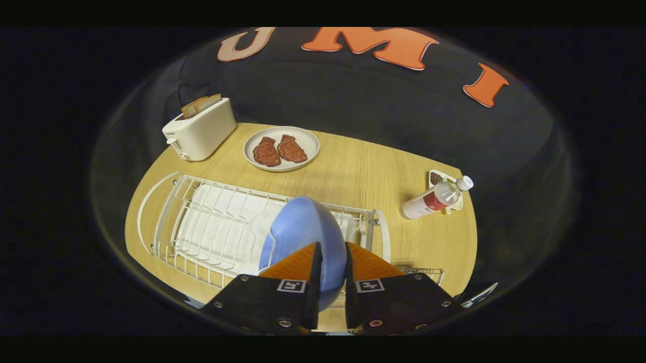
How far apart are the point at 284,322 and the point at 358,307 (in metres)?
0.036

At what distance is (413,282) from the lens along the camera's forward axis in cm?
6.4

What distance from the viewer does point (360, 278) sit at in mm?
82

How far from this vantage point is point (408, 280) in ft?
0.219

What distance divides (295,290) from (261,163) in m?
0.323

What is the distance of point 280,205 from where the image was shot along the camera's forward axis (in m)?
0.263

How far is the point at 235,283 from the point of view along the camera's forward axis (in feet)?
0.200

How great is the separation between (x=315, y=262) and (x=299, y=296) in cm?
4.1

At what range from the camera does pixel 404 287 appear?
0.061 m

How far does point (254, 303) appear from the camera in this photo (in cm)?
5.0

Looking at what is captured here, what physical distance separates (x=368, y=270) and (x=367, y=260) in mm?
15

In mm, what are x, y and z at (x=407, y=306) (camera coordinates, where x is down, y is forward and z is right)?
(47, 47, 39)

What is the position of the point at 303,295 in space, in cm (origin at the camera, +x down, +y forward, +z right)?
(4.5, 6.1, -1.5)

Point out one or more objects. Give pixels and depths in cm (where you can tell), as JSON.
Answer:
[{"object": "toaster", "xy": [201, 132]}, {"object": "dish rack", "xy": [212, 227]}, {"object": "bottle", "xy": [433, 197]}, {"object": "white plate", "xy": [308, 139], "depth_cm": 33.8}, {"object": "wire basket", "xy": [424, 273]}, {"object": "blue plate", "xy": [302, 229]}]

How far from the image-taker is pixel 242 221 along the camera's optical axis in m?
0.245
